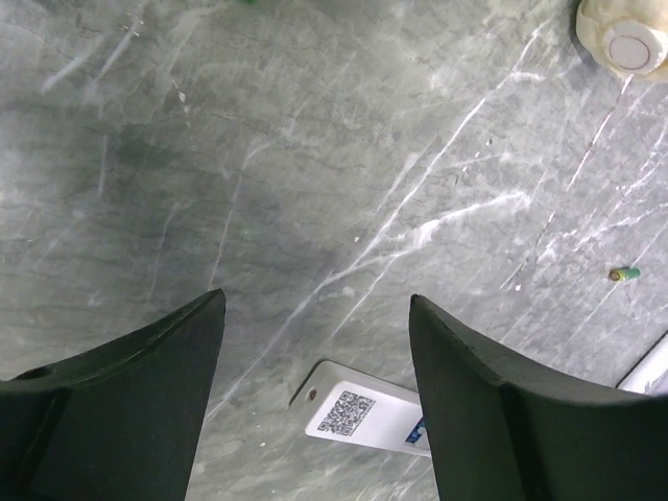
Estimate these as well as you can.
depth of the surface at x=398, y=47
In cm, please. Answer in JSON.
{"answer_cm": 17.3}

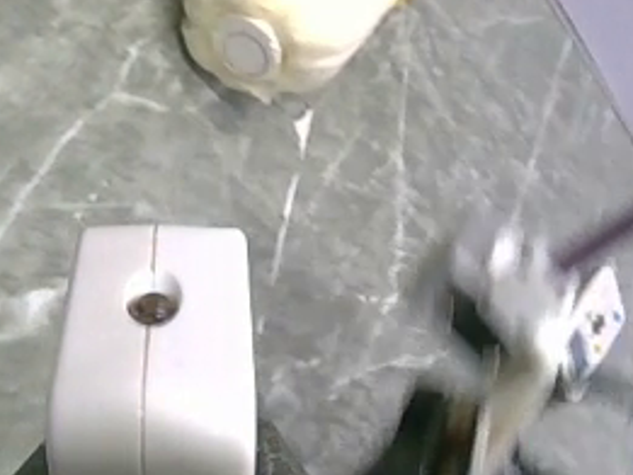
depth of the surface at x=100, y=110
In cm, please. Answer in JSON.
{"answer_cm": 36.1}

